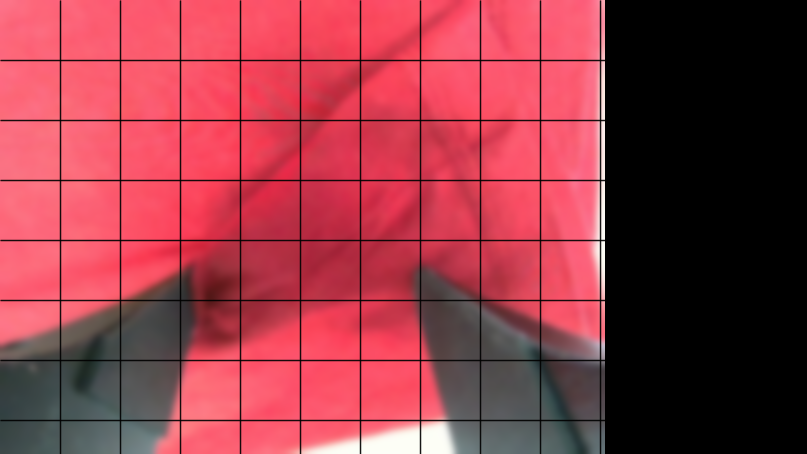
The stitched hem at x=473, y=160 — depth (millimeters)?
124 mm

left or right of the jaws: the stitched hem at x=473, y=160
Right

